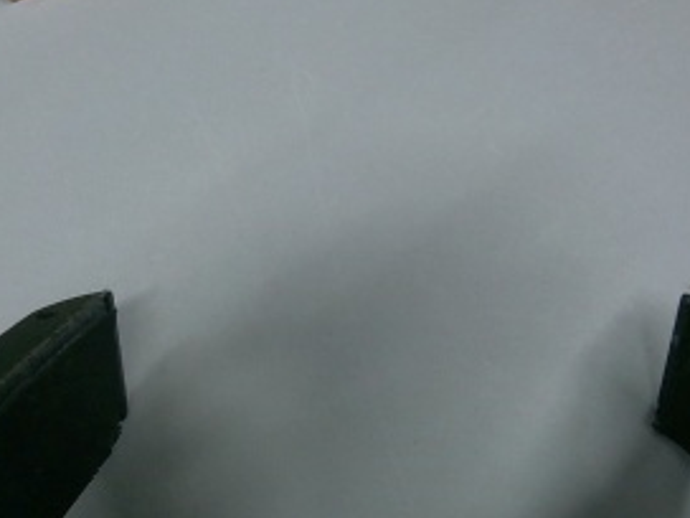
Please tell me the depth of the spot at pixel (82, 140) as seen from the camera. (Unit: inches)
That's 5.2 inches.
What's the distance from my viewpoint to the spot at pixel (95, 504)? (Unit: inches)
3.8 inches, roughly.
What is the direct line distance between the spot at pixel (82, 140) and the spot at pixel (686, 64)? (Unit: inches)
roughly 6.0 inches
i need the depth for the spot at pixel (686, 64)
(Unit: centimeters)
Somewhere near 14.2 centimeters.
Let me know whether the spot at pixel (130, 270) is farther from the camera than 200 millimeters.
No.
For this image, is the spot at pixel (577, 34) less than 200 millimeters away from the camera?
Yes.
